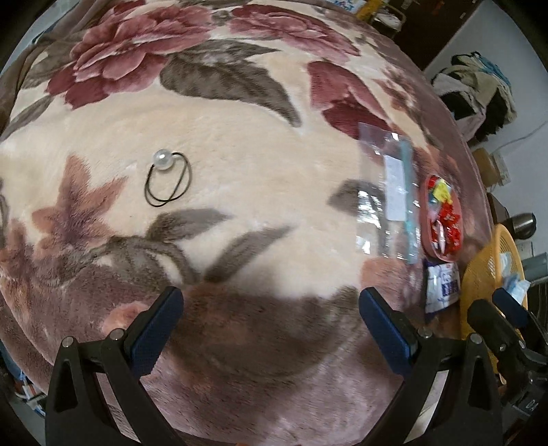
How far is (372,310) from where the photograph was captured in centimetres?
9.2

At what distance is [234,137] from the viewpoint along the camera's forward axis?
229mm

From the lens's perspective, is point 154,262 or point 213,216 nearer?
point 154,262

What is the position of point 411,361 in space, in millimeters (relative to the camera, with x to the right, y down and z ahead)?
(51, 49, 54)

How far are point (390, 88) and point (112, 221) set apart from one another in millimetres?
607

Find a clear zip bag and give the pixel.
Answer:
[387, 192]

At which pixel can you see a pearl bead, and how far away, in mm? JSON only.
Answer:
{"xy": [163, 159], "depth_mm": 195}

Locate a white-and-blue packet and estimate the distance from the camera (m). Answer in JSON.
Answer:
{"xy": [442, 285], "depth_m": 0.229}

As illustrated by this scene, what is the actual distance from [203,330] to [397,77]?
724 mm

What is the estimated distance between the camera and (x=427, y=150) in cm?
31.6

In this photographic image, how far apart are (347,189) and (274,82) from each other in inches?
8.73

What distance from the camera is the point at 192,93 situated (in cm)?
26.7

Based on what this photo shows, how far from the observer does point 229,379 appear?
15.9cm

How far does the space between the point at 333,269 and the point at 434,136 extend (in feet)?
1.42

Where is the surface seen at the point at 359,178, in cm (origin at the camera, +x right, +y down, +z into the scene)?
(10.8, -6.3, 24.4)

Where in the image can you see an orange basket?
(486, 261)

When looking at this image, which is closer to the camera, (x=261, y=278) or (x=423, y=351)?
(x=423, y=351)

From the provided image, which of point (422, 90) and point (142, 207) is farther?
point (422, 90)

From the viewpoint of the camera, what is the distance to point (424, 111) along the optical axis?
0.38 meters

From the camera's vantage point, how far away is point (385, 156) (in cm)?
25.4

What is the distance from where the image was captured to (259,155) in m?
0.23
